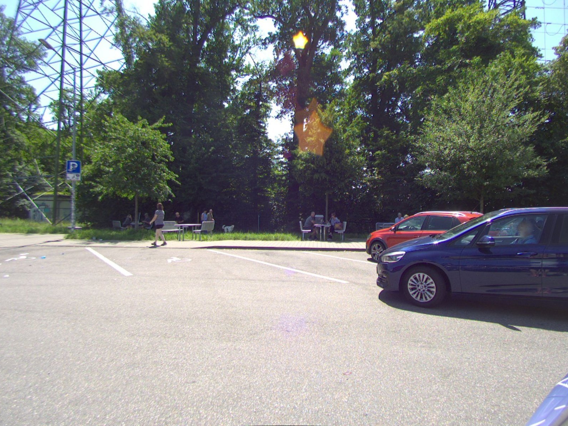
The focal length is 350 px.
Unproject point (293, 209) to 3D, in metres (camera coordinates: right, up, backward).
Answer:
(0.68, 0.25, -26.80)

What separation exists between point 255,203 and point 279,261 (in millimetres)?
20515

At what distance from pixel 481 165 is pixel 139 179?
16924mm

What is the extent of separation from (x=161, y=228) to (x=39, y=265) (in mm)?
5234

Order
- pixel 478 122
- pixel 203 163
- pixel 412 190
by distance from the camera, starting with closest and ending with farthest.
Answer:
pixel 478 122, pixel 412 190, pixel 203 163

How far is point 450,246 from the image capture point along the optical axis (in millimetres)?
5423

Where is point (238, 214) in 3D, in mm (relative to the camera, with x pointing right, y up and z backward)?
(-3808, -133, -29342)

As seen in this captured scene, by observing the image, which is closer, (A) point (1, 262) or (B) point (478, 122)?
(A) point (1, 262)

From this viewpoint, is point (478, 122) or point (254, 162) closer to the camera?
point (478, 122)

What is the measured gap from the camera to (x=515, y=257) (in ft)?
16.5

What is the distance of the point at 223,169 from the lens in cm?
2963

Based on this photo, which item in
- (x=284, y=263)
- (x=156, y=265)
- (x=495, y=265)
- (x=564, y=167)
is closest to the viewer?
(x=495, y=265)

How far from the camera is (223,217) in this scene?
27820 millimetres

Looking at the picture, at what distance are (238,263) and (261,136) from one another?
60.6 ft

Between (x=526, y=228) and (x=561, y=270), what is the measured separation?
78cm

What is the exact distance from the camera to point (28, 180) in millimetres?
42477

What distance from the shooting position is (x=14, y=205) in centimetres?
4482

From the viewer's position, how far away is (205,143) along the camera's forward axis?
28.3m

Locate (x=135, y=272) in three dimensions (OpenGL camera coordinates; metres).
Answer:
(-3.40, -1.32, -8.10)

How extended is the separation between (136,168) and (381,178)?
50.9ft

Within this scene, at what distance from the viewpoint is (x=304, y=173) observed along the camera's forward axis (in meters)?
18.5

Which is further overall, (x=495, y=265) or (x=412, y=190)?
(x=412, y=190)

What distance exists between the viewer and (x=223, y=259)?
34.2 ft
